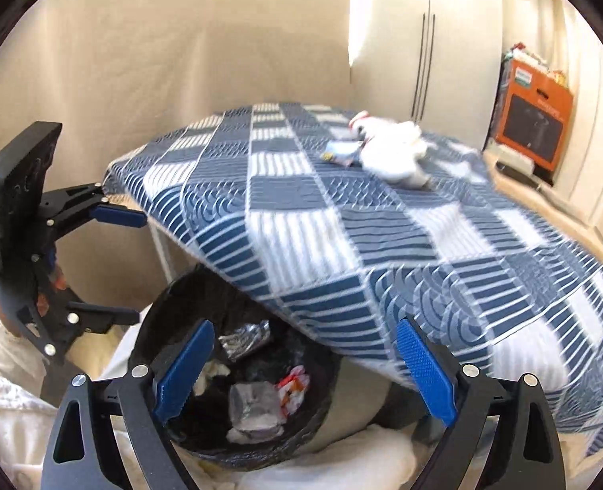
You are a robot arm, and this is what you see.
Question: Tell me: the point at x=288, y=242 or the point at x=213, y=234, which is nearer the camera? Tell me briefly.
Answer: Going with the point at x=288, y=242.

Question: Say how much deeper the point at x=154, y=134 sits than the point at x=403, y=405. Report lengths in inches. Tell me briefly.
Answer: I'd say 3.9 inches.

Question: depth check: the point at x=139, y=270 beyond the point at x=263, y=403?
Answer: Yes.

